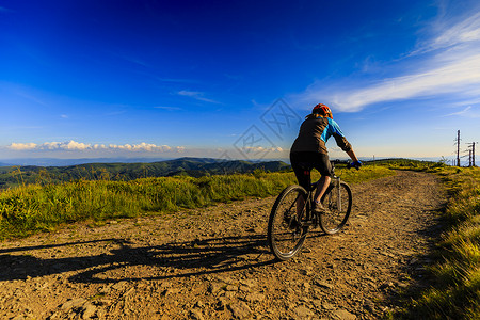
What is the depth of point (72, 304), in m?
2.51
